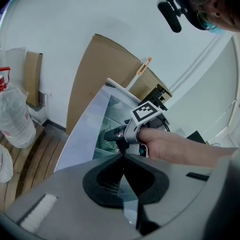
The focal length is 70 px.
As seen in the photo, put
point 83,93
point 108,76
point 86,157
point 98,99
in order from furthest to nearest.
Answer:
1. point 83,93
2. point 108,76
3. point 98,99
4. point 86,157

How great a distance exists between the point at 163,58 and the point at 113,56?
0.967 ft

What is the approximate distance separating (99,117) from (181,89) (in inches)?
23.19

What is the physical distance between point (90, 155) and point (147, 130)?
0.133m

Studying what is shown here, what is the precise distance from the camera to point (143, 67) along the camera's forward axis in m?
0.326

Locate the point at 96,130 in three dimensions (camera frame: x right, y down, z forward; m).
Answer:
(-0.051, 0.022, 0.149)

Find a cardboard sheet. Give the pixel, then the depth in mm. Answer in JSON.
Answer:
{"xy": [97, 80], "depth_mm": 392}

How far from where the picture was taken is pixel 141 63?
0.323 metres

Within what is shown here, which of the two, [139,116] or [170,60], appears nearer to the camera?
[139,116]

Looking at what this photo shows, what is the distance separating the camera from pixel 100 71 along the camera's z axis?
36.0cm

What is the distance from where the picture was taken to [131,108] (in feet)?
1.152

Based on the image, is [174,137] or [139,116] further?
[139,116]

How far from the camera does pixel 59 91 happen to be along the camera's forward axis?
437 millimetres

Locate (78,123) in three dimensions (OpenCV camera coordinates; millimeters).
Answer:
(-85, 7, 133)

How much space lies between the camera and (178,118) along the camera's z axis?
784mm

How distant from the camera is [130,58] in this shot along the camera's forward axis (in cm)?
30.8

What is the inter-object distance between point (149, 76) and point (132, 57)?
5.96 inches

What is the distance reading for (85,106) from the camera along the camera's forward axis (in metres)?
0.516
